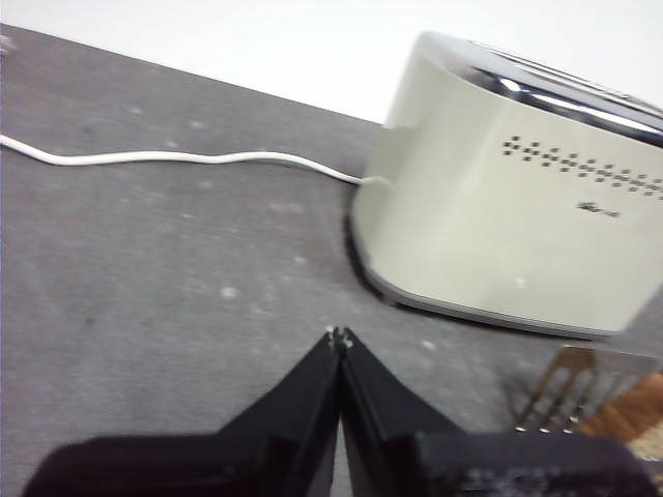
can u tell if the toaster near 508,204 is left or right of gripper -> right
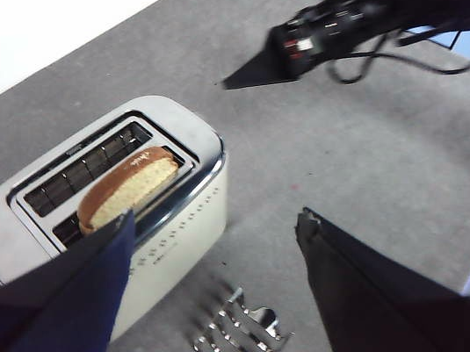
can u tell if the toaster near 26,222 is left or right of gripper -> left
